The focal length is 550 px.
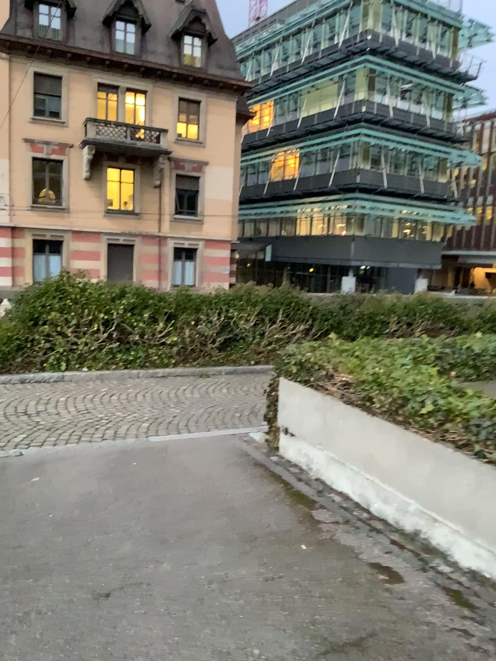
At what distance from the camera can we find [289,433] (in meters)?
4.51

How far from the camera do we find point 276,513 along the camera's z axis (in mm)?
3561

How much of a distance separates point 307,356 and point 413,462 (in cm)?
140

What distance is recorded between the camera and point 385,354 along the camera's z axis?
425 centimetres

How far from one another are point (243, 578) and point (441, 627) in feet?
3.10

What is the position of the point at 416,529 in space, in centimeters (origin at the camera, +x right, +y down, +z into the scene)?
(100, 122, 325)

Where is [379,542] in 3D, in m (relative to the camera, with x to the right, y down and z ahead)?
(0.78, 1.29, 3.22)

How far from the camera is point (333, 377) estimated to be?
13.3 ft

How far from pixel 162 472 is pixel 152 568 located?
4.50ft

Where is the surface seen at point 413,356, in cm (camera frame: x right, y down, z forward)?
(128, 25, 422)

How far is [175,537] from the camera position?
10.4 feet

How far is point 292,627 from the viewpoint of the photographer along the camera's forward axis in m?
2.39

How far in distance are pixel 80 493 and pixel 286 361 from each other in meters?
1.87

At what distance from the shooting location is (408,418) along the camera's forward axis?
3363mm

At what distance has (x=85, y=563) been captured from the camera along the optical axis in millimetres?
2859

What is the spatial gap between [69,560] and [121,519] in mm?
524

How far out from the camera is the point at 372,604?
2584 mm
